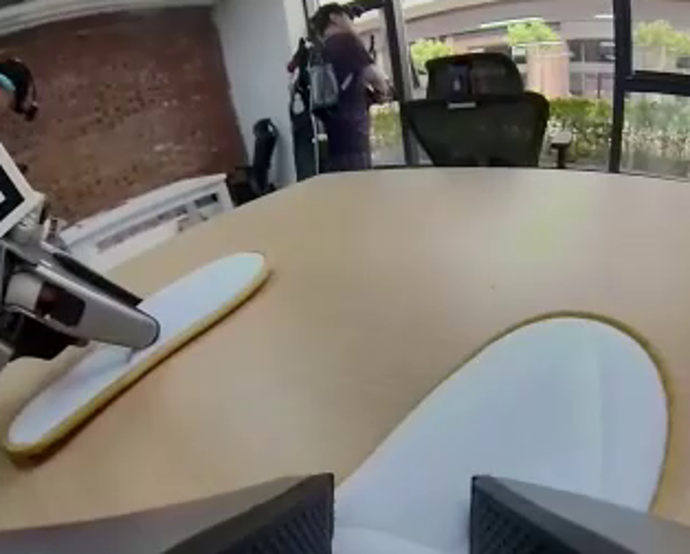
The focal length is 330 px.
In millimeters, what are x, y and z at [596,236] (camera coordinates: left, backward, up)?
(-235, -259, 45)

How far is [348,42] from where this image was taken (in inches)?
60.29

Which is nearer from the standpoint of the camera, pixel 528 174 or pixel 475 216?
pixel 475 216

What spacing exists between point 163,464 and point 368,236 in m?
0.288

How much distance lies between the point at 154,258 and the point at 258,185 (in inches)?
122.96

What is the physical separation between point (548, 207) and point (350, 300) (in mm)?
279

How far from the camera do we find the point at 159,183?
3.207 m

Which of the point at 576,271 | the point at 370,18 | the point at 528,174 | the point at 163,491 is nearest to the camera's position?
the point at 163,491

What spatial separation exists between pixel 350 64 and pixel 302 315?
5.547 ft

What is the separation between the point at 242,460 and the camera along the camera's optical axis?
0.136 metres

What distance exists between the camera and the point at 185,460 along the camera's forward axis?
0.143 metres

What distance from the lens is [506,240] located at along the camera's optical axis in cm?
28.6

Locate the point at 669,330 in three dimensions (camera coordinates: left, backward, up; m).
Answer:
(-0.184, -0.133, -0.026)

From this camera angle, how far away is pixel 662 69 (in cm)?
134.9

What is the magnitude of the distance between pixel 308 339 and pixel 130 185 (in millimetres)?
3584

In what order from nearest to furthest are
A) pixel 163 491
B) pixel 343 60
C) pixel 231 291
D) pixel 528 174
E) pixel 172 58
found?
pixel 163 491, pixel 231 291, pixel 528 174, pixel 343 60, pixel 172 58

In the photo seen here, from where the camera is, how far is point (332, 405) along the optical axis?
15.5 cm

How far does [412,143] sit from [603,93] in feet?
4.982

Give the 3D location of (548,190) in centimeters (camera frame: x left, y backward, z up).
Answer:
(-28.9, -42.2, 13.4)

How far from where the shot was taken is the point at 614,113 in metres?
1.620

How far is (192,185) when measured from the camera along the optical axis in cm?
159.7

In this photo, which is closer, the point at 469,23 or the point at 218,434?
the point at 218,434

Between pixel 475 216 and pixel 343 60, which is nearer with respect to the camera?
pixel 475 216
